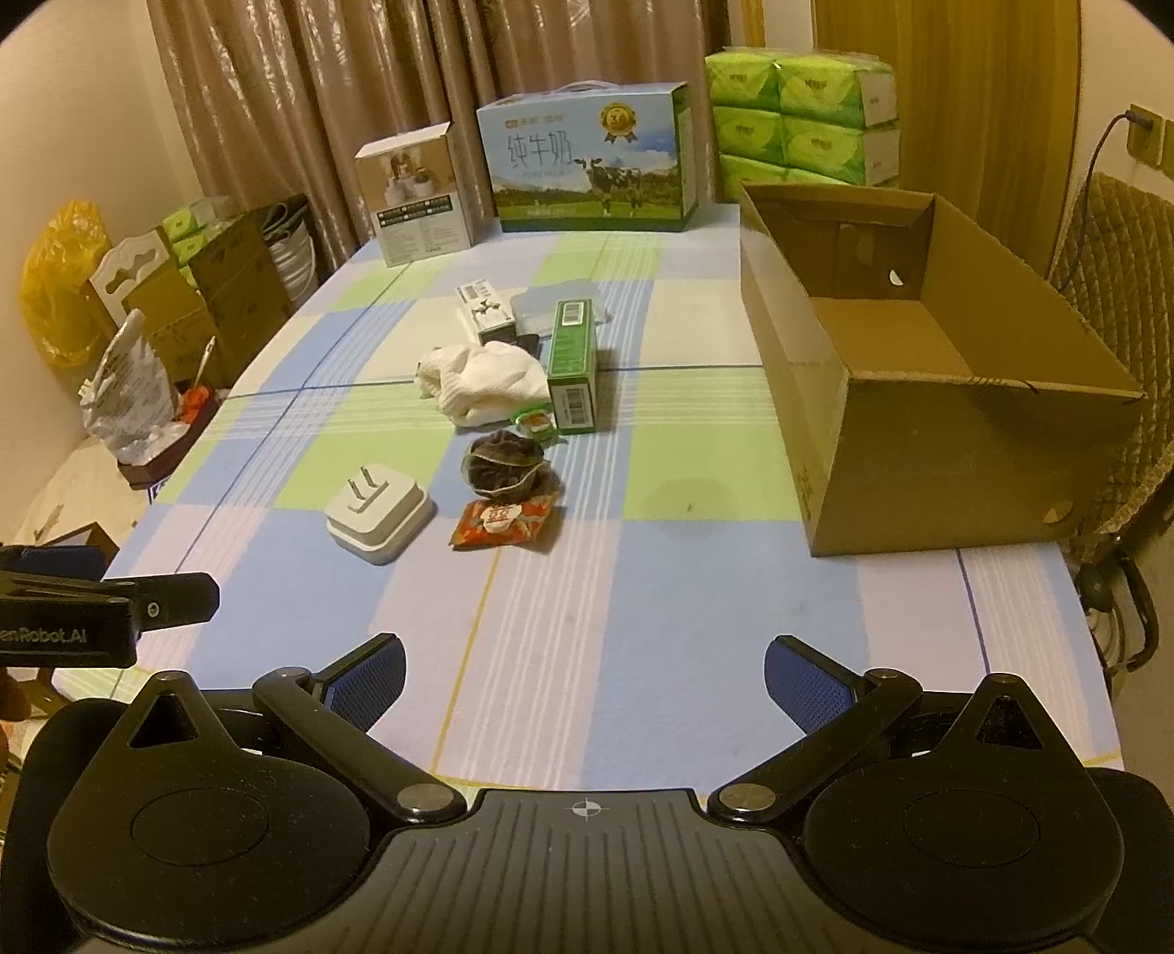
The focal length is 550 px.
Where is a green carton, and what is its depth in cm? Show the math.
Location: (572, 343)
Edge pixels: (548, 367), (595, 365)
Size in the image = √((595 - 548)² + (367 - 365)²) = 47 px
Physical size ≈ 3.4 cm
Depth = focal length · physical size / size in the image = 550 · 3.4 / 47 = 39.8 cm
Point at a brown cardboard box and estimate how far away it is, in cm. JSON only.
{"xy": [947, 405], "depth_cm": 21.9}
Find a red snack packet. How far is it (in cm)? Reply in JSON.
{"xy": [486, 525], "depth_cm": 34.3}
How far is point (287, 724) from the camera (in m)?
0.069
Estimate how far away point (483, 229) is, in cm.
76.4
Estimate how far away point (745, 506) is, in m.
0.346
